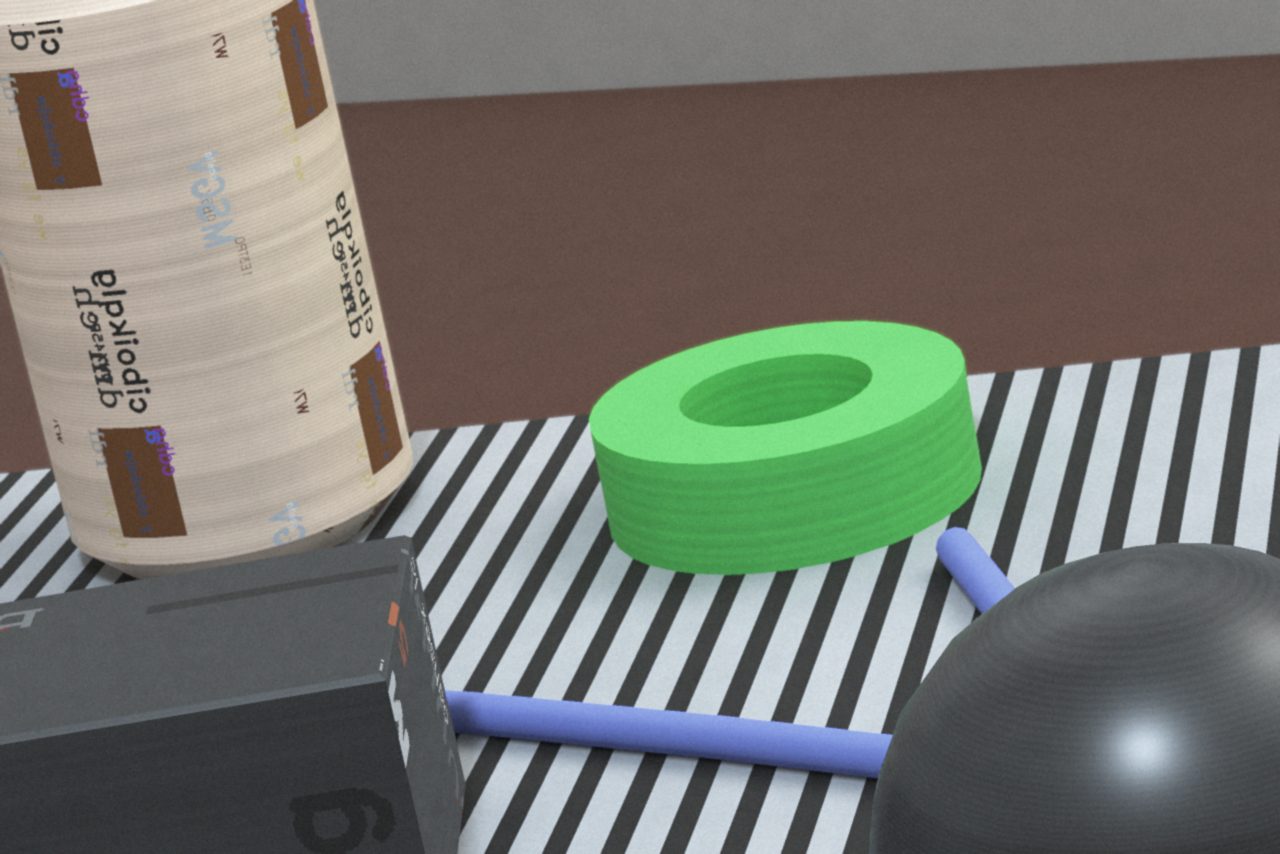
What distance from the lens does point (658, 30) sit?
376.7 cm

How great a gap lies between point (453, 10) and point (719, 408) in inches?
129.58

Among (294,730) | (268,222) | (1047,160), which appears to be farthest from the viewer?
(1047,160)

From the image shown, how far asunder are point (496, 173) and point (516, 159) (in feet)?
0.14

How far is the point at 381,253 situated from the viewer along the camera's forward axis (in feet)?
11.18

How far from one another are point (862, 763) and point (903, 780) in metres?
0.12

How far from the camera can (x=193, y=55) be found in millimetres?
581

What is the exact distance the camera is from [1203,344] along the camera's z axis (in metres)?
2.78

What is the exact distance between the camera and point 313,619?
48.2 cm

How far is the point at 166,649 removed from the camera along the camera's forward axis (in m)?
0.48

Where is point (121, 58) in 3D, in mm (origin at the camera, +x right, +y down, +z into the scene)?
(-82, -58, 578)

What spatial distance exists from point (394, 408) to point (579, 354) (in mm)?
2401

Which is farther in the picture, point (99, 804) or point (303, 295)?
point (303, 295)

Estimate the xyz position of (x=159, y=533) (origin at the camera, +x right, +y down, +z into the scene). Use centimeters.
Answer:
(-8.0, 1.8, 60.7)

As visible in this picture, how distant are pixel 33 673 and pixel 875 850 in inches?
5.58

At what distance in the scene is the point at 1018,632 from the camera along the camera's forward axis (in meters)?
0.38

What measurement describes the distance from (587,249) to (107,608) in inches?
110.43

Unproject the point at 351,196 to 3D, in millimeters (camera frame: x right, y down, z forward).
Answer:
(-48, -39, 615)

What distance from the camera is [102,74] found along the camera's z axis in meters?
0.58

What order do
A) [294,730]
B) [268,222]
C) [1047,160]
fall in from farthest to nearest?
[1047,160] > [268,222] > [294,730]

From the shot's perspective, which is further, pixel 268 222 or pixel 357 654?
pixel 268 222

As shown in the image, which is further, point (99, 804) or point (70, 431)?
point (70, 431)

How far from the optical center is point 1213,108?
3.35 metres
